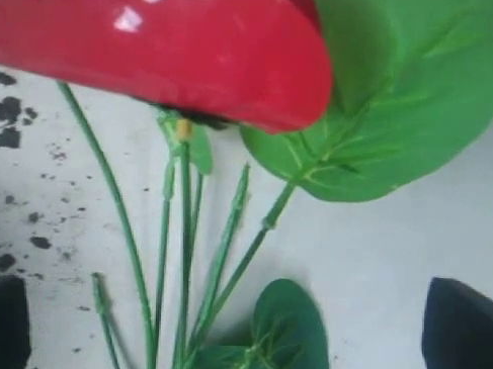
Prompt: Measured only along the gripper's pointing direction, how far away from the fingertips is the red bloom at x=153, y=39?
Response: Roughly 0.009 m

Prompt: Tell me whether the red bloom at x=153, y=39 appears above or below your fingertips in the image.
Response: Above

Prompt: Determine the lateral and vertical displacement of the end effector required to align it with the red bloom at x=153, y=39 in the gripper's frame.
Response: Left by 0.016 m and up by 0.063 m

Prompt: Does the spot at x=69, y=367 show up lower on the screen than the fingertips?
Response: Yes

